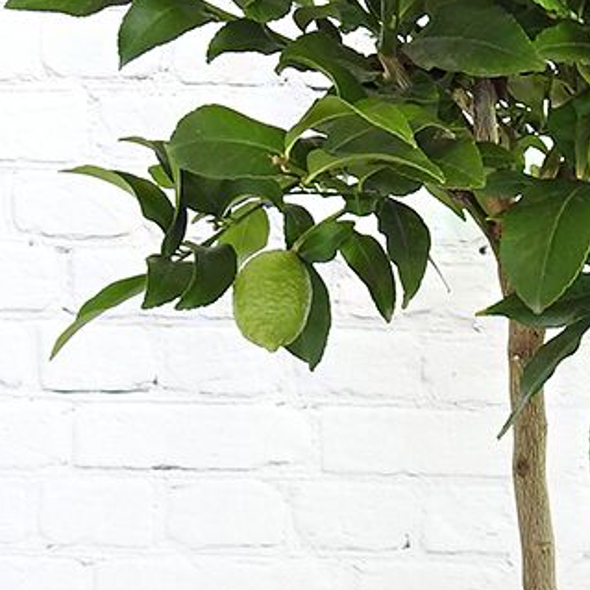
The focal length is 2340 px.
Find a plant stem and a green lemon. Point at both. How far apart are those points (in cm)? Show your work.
Plant stem: pixel (533, 535), depth ≈ 123.4 cm
Green lemon: pixel (272, 298), depth ≈ 102.8 cm
Gap across the image ≈ 16.0 cm
Depth gap = 123.4 − 102.8 = 20.6 cm
Distance = √(gap across the image² + depth gap²) = √(16.0² + 20.6²) = 26.1 cm
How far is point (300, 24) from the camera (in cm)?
111.5
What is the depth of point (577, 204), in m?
1.039
